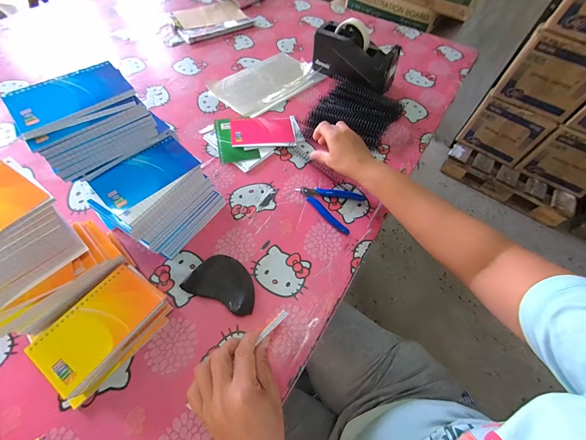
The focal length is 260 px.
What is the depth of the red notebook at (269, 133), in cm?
56.1
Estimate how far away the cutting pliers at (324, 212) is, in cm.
48.4
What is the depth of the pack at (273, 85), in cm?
66.2
